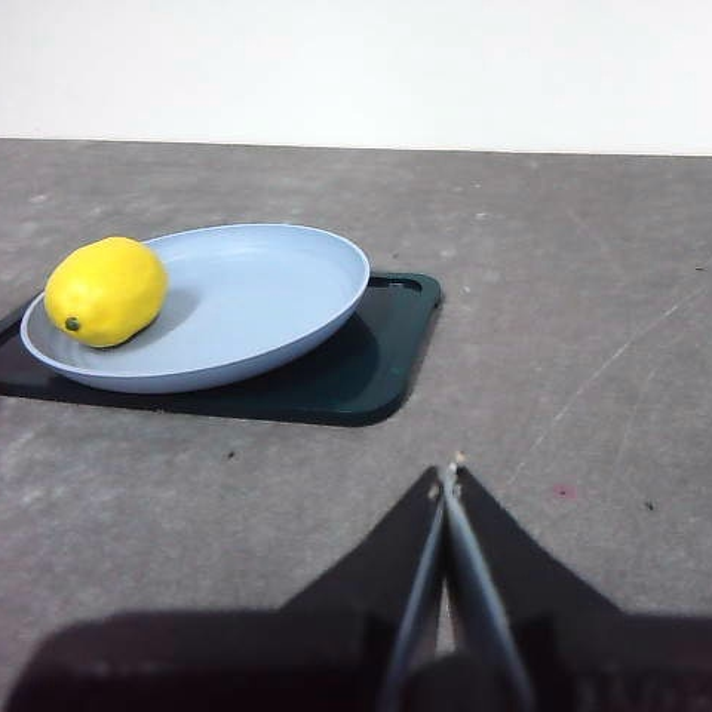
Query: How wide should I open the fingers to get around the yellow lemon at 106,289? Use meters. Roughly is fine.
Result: 0.07
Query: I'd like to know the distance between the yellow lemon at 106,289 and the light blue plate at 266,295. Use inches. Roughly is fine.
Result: 4
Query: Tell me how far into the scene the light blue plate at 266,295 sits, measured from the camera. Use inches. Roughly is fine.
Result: 17
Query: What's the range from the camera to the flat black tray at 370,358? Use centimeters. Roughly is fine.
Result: 38
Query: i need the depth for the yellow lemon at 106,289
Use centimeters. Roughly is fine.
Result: 37
